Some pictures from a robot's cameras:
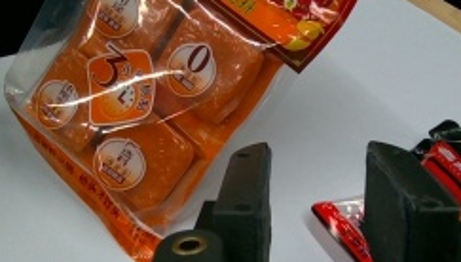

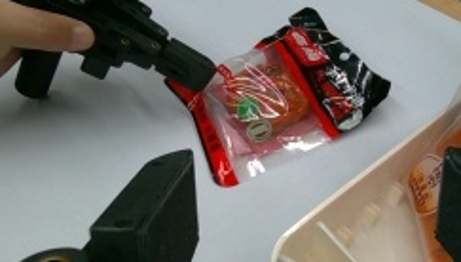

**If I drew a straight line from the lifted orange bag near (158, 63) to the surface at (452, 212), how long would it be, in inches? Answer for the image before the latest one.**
9.2 in

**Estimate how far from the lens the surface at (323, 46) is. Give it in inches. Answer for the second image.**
13.3 in

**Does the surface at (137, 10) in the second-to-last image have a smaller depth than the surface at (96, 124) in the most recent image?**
yes

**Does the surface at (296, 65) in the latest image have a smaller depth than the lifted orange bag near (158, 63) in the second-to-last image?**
no

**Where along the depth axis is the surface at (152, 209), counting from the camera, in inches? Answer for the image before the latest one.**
10.9 in

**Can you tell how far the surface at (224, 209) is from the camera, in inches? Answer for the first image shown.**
3.0 in

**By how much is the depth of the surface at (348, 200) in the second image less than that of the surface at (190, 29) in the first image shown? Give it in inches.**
2.2 in

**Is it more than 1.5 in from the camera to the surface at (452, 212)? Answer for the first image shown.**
yes

